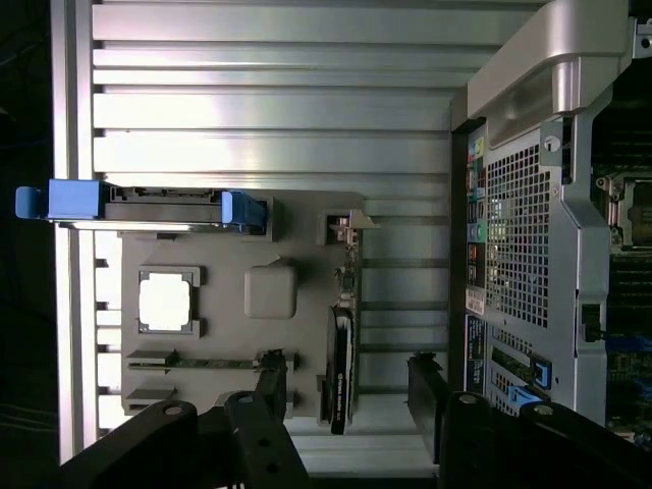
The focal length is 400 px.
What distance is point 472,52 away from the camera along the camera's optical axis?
0.363 metres

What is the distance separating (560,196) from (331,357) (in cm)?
18.9

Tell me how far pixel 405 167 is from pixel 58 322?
1.159 feet

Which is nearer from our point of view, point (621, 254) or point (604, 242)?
point (604, 242)

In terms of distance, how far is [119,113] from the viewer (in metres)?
0.367

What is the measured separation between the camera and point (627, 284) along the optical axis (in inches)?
14.00

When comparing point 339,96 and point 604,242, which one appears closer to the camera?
point 604,242

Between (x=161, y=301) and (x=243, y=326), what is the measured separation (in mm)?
75

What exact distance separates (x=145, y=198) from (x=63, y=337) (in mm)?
241

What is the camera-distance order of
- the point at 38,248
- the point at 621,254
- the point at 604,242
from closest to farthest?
the point at 604,242, the point at 621,254, the point at 38,248

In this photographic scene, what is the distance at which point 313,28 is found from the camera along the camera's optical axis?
363 millimetres

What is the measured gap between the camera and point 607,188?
352 millimetres

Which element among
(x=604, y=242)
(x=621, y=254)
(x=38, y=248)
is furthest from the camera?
(x=38, y=248)

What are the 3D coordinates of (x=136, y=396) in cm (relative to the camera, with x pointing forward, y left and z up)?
(34.7, 16.5, -12.9)

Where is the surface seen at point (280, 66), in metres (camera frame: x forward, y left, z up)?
(0.365, 0.040, 0.167)

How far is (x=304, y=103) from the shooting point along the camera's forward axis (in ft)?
1.202

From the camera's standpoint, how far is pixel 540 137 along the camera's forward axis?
21.8cm

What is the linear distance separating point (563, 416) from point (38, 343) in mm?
1480

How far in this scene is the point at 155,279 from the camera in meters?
0.348

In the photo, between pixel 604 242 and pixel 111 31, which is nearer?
pixel 604 242

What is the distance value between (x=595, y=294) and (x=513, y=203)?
3.42 inches

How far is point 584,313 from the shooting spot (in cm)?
20.6

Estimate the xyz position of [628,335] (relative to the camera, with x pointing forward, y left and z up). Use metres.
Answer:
(0.357, -0.273, -0.078)
